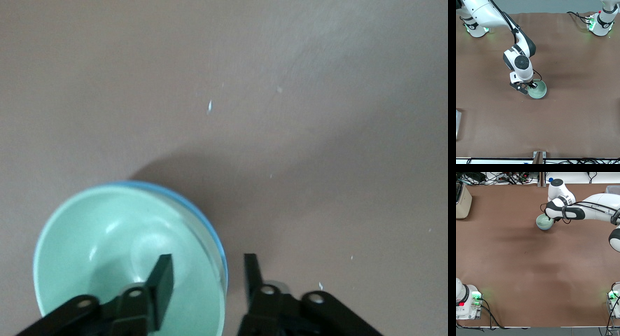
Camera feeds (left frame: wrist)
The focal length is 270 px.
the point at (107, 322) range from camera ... 10.4 cm
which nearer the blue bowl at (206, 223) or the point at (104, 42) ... the blue bowl at (206, 223)
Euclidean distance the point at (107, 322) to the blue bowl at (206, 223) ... 9.2 cm
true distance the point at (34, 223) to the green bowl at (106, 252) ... 8.9 cm
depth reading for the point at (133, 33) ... 21.9 cm
